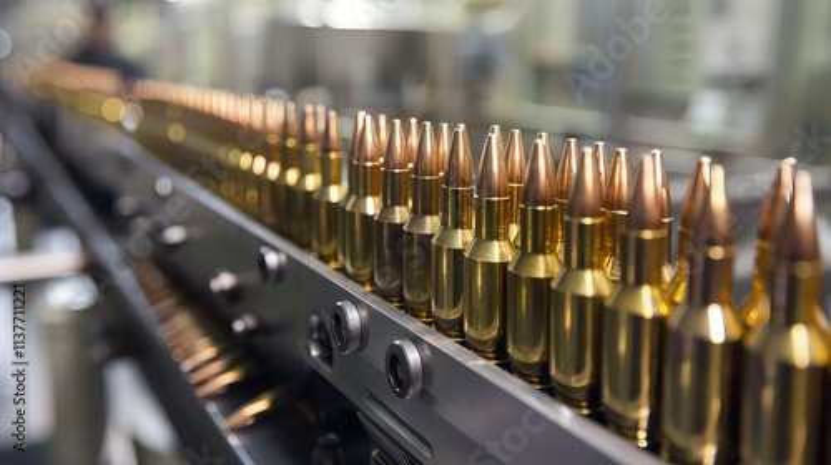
* **straight-line distance the copper bullet tip at <800, 225> to the surface at <647, 364>:** 5.4 centimeters
* **straight-line distance the surface at <632, 356> to the brass cartridge case at <637, 318>:** 1.0 centimeters
* **straight-line distance the surface at <454, 369> to the surface at <595, 274>:** 4.9 centimeters
